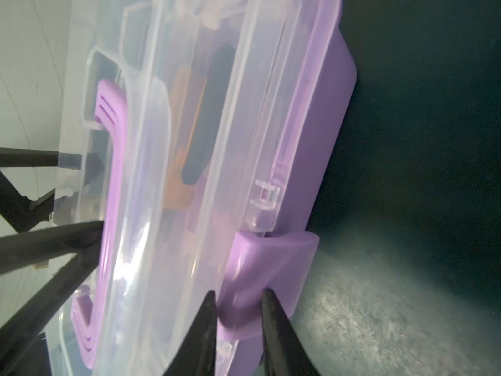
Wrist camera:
EE vertical move in image to aim at the purple latch located at (267, 260):
up
left/right shift for the purple latch located at (267, 260):
0.016 m right
camera-to-purple latch located at (267, 260) distance:
0.096 m
